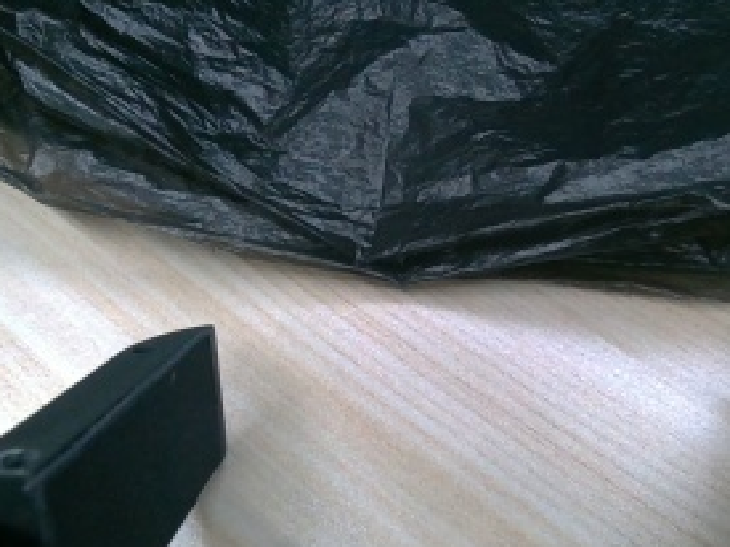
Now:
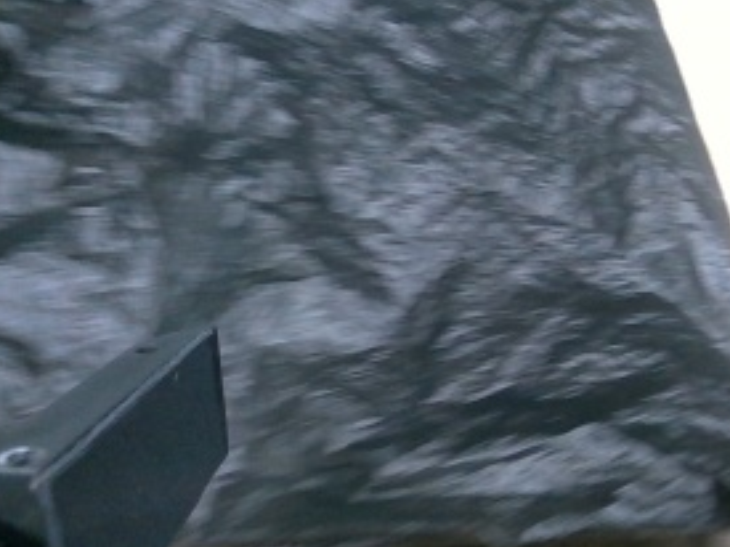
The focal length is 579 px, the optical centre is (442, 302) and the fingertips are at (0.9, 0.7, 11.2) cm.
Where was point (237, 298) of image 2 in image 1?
[386, 50]
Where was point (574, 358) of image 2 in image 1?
out of view
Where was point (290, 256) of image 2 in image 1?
[438, 13]
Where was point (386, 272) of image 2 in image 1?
[539, 34]
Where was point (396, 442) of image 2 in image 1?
[577, 155]
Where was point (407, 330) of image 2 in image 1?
[570, 79]
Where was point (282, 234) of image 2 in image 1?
out of view
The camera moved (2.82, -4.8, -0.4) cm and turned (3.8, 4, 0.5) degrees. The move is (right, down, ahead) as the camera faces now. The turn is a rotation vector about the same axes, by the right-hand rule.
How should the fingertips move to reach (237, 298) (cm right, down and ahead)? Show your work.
Same point in image 1: (386, 50)
Lens distortion: small
Corrected for the turn = (386, 50) rotated by (-3.8, -4, -0.5) degrees = (345, 93)
Disparity in y = 93 − 298 = -205 px
Pixels from centre = 93 − 302 = -209 px
Depth = (focal length × move down − pixels from centre × move ahead) / disparity = (579 × (-4.8) − (-209) × (-0.4)) / (-205) = (-2779.2 − 83.6) / (-205) = -2862.8 / (-205) = 14.0 cm
Right of the camera = (x − centre x) × depth / focal length = (237 − 442) × 14.0 / 579 = -5.0 cm
Down from the camera = (y − centre y) × depth / focal length = (298 − 302) × 14.0 / 579 = -0.1 cm
Offset = (right, down, depth) − fingertips = (-5.0, -0.1, 14.0) − (0.9, 0.7, 11.2) = (-5.9, -0.8, 2.8) cm
Would the fingertips close on that exact spot? no
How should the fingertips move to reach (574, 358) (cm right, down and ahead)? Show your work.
Same point in image 1: out of view, so can't triangulate
Depth by eye ≈ 12.8 cm
Right of the camera = (x − centre x) × depth / focal length = (574 − 442) × 12.8 / 579 = 2.9 cm
Down from the camera = (y − centre y) × depth / focal length = (358 − 302) × 12.8 / 579 = 1.2 cm
Offset = (right, down, depth) − fingertips = (2.9, 1.2, 12.8) − (0.9, 0.7, 11.2) = (2.0, 0.5, 1.6) cm
Would the fingertips close on that exact spot? maybe
